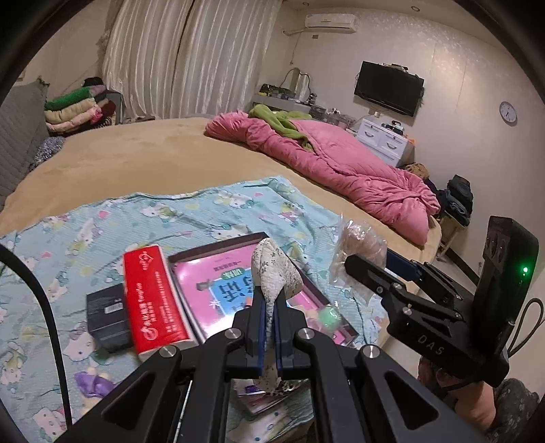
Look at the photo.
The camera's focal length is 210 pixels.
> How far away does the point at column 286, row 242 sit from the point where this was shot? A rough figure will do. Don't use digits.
Twenty inches
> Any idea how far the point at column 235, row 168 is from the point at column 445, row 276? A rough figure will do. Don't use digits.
Thirty-one inches
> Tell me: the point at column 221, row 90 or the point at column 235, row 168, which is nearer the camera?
The point at column 235, row 168
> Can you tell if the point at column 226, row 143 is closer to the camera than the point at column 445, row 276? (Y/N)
N
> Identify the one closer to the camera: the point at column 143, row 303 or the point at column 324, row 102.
The point at column 143, row 303
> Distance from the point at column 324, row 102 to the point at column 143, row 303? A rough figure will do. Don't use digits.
One hundred twenty inches
